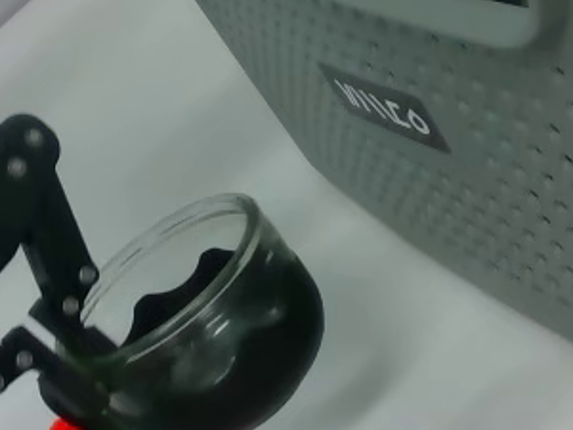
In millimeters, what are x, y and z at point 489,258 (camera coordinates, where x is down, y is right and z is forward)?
(14, 63, 367)

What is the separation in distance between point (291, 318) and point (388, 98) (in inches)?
2.69

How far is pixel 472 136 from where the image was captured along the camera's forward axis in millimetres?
305

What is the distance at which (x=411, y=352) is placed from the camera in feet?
1.342

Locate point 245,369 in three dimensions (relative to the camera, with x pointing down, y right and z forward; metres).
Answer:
(0.044, -0.012, 0.325)

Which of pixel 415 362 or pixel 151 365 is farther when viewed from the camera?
pixel 415 362

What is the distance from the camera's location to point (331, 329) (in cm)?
43.6

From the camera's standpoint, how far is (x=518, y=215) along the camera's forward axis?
32.4cm

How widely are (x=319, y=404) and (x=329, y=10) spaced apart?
0.512ft

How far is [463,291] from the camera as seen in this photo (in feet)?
1.366

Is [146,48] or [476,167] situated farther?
[146,48]

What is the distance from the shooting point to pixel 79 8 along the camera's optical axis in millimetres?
763

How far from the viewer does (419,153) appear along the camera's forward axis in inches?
13.63

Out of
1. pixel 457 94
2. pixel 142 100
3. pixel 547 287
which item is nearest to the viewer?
pixel 457 94

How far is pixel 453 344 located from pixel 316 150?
0.096m

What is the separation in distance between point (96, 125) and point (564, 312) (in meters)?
0.352

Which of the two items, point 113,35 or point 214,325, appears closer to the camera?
point 214,325

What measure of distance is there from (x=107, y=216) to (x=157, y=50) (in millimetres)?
135

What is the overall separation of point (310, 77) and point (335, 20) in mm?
61

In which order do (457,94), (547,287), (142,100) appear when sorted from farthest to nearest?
(142,100)
(547,287)
(457,94)

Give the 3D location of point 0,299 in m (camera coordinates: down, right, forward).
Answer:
(0.042, -0.142, 0.568)

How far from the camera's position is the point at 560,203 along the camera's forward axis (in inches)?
11.82

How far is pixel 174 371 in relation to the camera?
322mm
